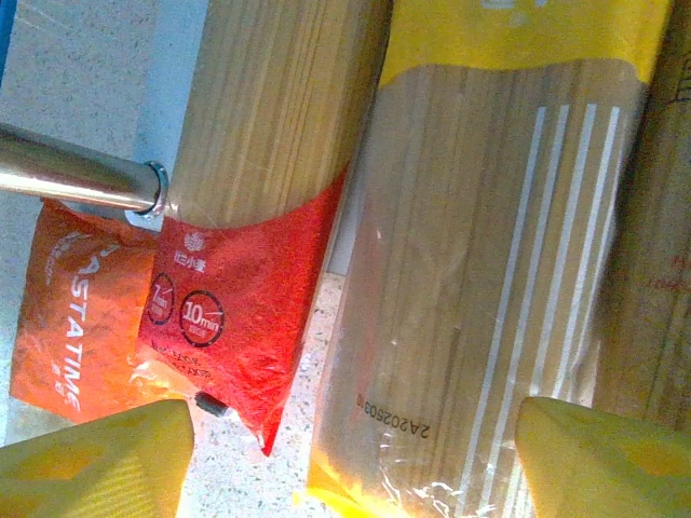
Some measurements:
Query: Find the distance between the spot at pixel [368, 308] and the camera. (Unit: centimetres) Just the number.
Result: 13.1
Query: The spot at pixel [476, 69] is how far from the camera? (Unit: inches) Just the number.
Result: 4.5
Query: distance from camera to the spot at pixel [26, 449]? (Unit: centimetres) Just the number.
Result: 6.8
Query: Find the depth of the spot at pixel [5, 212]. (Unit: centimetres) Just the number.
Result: 42.8
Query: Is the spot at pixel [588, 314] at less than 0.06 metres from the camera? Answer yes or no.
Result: no
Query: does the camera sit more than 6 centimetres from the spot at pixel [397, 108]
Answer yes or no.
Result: yes
